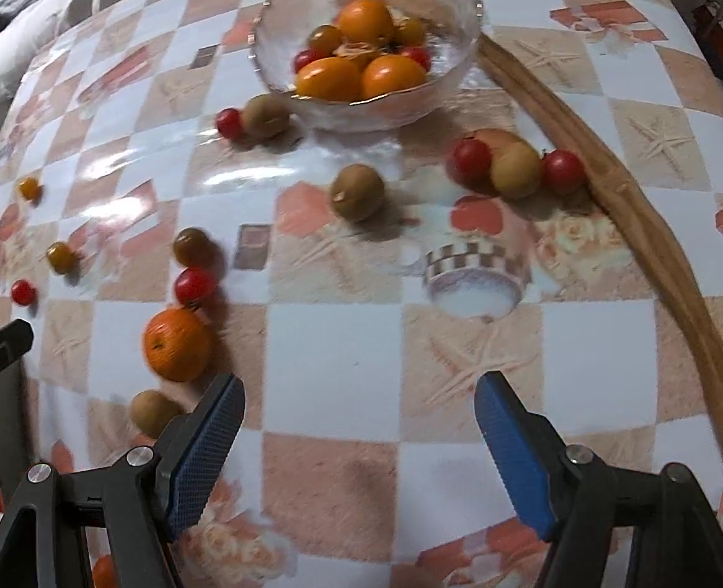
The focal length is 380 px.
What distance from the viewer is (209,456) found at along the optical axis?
0.280 feet

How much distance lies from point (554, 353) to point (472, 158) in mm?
99

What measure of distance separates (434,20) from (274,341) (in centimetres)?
21.1

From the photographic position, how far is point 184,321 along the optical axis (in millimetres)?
165

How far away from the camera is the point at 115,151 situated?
231 mm

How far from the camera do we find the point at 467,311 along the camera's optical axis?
16.9 centimetres

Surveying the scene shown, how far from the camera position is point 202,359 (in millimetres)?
169

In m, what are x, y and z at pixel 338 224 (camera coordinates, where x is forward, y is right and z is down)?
(0.188, -0.011, -0.034)

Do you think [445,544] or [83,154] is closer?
[445,544]

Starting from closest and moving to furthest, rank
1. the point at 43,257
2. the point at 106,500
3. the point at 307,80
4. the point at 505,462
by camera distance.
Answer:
the point at 106,500, the point at 505,462, the point at 307,80, the point at 43,257

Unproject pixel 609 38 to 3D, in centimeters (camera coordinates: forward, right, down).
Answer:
(18.1, 17.7, -17.8)

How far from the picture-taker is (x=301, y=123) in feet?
0.669

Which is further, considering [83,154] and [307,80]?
[83,154]

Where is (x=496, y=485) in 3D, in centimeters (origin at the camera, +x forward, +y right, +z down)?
(15.0, 6.1, 8.7)

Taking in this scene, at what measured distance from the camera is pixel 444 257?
0.175m

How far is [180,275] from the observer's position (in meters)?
0.179

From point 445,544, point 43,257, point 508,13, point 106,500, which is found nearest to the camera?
point 106,500

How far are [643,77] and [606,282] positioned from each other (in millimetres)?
155

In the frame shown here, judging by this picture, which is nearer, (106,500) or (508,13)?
(106,500)

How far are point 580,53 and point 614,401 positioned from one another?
0.699ft

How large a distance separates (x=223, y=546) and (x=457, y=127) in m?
0.260

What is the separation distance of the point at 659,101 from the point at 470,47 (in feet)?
0.473

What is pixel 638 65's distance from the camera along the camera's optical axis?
0.173 metres
